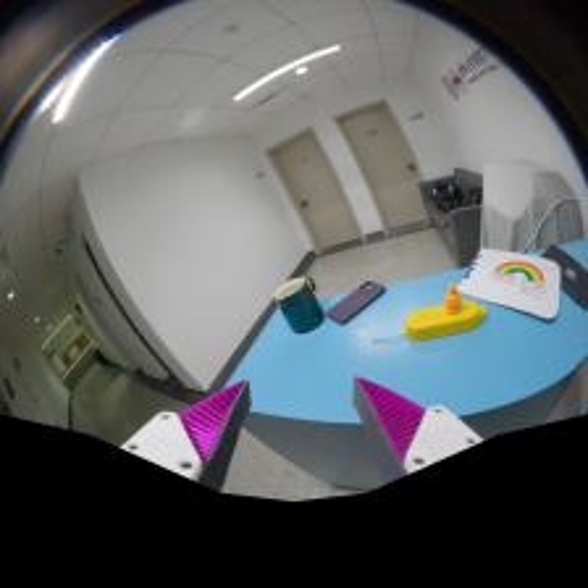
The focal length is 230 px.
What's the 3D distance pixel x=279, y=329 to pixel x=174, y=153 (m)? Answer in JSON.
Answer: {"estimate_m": 2.56}
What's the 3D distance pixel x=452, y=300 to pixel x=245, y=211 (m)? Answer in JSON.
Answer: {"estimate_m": 2.94}
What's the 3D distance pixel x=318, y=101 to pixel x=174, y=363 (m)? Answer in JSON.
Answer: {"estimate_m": 3.95}
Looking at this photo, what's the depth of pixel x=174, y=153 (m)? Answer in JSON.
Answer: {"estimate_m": 2.00}
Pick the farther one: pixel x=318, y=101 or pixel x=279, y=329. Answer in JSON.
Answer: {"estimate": "pixel x=318, y=101"}
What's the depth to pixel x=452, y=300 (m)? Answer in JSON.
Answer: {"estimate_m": 0.34}
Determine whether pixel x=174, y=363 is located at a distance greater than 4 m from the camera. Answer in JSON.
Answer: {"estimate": false}
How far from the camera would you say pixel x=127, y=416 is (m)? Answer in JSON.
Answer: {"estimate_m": 1.91}
